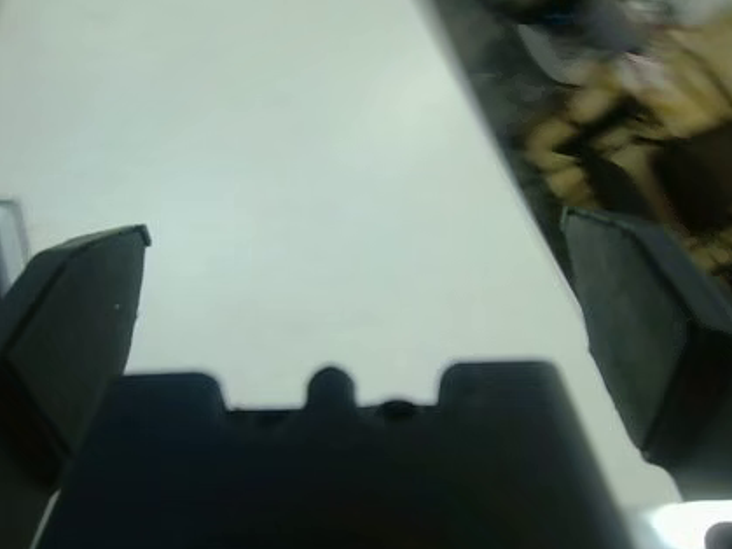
Along the camera's viewing axis, the surface at (612, 250) is 0.097 m out.
Between the surface at (642, 236) and the surface at (690, 152), the one closer to the camera is the surface at (642, 236).
The photo places the surface at (339, 303) at a depth of 0.362 m.
Between the surface at (718, 109) and the surface at (186, 95), the object deeper in the scene is the surface at (718, 109).
In this image, the depth of the surface at (252, 128) is roughly 0.399 m.
The distance from the surface at (612, 250) to the surface at (690, 152) is 2.688 m.
Going straight from the surface at (642, 236) to the surface at (339, 303) covers 0.280 m.
